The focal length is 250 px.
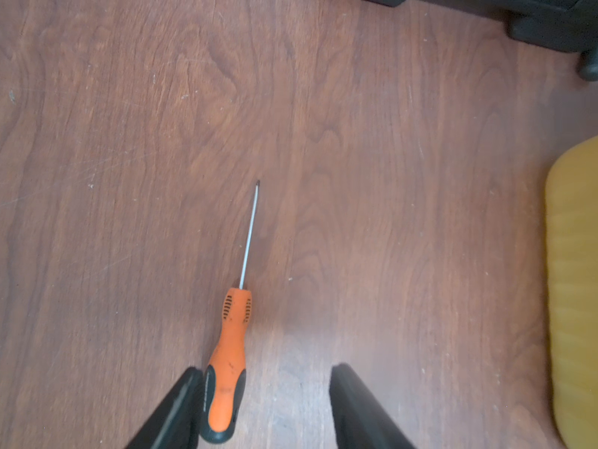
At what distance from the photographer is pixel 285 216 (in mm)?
183

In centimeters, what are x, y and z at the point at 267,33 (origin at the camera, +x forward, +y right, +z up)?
(20.0, -2.7, 14.2)

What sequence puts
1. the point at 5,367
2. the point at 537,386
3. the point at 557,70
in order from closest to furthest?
1. the point at 5,367
2. the point at 537,386
3. the point at 557,70

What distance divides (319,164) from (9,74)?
0.234 m

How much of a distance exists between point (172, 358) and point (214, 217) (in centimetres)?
9.2

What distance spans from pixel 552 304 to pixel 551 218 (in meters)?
0.058

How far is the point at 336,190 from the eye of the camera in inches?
7.62

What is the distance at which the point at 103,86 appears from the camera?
6.74 inches

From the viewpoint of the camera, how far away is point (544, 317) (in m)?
0.209

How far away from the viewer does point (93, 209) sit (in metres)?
0.159

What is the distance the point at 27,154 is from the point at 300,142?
7.65 inches

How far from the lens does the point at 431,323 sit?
0.635 feet

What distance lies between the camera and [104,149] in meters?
0.166

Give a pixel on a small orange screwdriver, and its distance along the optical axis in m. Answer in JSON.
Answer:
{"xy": [230, 350], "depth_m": 0.148}

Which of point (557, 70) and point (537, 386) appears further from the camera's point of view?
point (557, 70)

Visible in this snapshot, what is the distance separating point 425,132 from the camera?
0.213 meters

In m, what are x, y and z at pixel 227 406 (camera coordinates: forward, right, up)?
(0.137, -0.041, -0.098)

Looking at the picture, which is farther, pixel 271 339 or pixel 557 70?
pixel 557 70
